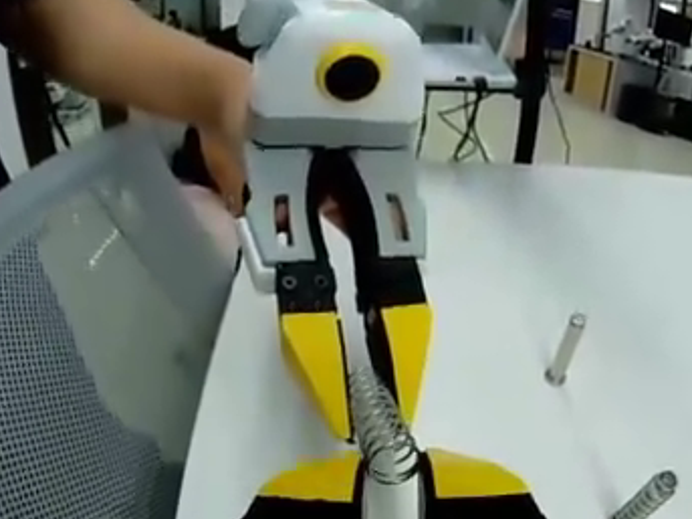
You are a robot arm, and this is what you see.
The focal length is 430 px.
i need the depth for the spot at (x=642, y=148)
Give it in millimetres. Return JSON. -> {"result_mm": 3435}
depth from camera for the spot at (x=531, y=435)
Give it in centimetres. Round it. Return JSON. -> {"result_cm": 24}
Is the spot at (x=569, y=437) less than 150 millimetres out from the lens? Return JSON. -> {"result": false}
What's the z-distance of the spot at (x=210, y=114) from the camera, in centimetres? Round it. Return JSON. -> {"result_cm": 25}
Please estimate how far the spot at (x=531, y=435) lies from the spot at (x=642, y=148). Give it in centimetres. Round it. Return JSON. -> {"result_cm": 444}
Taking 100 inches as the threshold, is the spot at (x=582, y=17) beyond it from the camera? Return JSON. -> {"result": true}
